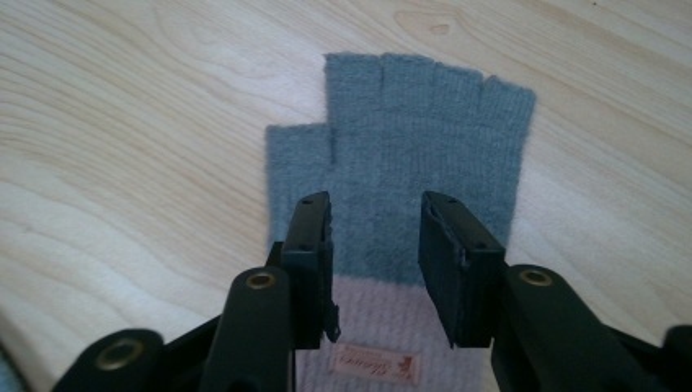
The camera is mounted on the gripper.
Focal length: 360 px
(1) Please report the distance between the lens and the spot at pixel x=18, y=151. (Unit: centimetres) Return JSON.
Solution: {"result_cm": 17.0}
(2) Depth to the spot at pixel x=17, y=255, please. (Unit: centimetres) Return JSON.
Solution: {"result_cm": 15.8}
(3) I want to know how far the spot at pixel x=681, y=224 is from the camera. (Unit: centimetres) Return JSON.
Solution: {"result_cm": 14.9}
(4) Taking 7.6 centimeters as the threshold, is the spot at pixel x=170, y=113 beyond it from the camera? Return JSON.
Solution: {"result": true}
